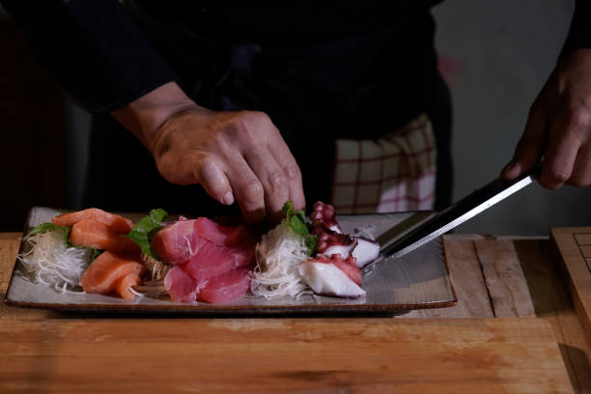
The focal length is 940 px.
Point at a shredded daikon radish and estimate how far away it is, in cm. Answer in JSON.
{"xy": [280, 264], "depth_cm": 80.5}
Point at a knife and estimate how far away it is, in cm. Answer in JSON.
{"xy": [452, 216], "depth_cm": 82.5}
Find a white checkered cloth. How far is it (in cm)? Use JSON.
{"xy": [386, 171], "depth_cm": 104.4}
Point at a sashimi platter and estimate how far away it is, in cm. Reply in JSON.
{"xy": [222, 263], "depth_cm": 81.9}
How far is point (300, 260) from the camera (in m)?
0.82
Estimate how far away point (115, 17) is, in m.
0.88
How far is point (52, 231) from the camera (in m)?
0.83
